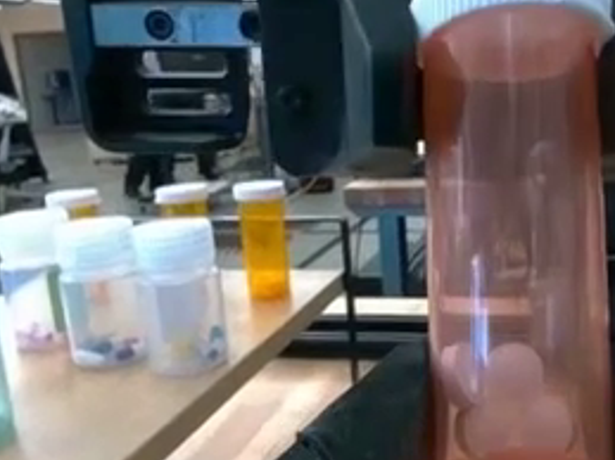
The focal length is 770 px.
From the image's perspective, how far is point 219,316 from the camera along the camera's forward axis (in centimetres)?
34.8

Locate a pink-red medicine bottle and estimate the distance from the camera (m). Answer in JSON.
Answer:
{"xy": [509, 266], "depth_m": 0.092}

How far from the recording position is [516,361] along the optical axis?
0.292 feet

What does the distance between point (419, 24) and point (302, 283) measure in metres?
0.352

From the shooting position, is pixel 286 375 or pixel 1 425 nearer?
pixel 1 425

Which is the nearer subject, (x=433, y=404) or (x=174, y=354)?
(x=433, y=404)

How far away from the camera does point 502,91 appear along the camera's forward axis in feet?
0.315

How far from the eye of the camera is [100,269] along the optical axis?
13.67 inches

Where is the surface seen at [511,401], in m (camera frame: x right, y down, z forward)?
(0.024, 0.020, 0.088)

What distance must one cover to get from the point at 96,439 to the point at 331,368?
437mm

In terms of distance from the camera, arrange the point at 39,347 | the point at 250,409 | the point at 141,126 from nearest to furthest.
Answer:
the point at 141,126 → the point at 39,347 → the point at 250,409

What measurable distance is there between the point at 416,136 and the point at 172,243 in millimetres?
232

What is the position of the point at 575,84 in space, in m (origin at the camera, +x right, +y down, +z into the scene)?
(0.035, -0.019, 0.096)

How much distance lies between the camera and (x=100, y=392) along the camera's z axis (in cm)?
32.5

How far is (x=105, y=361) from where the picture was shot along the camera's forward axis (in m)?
0.354

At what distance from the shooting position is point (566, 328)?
8.9 cm

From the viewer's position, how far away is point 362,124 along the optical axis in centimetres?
12.0
